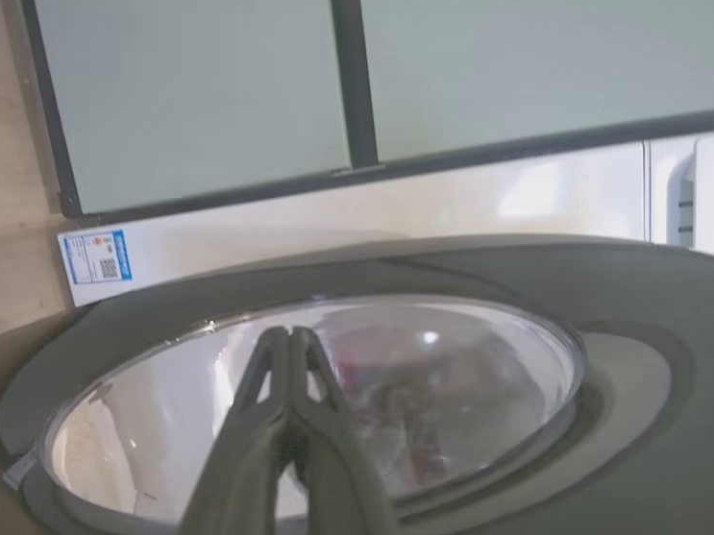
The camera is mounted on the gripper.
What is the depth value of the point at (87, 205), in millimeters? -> Approximately 584 millimeters.
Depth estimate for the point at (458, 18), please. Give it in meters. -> Approximately 0.427 meters.
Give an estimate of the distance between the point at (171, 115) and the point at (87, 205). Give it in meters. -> Approximately 0.176 meters.
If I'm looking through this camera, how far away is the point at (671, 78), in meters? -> Approximately 0.386 meters.
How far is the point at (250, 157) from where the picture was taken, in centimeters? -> Approximately 51.1 centimeters.
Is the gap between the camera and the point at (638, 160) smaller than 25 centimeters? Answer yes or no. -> No.
